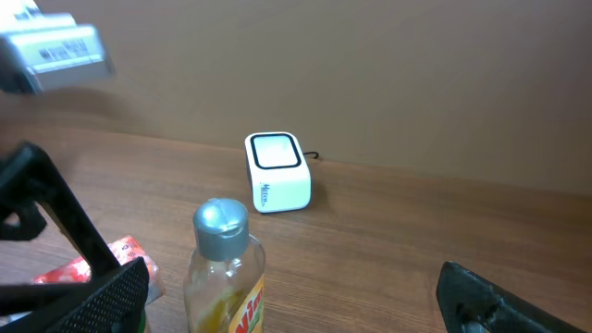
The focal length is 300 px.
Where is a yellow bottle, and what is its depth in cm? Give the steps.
Position in the image: (223, 283)
Edge pixels: (189, 265), (264, 265)
Apparent size = 264 - 189 = 75 px
True size ≈ 4.6 cm
Distance = focal length * true size / apparent size = 300 * 4.6 / 75 = 18.4 cm
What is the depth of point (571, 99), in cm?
49.1
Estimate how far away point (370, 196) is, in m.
0.517
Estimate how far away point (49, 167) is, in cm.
11.0
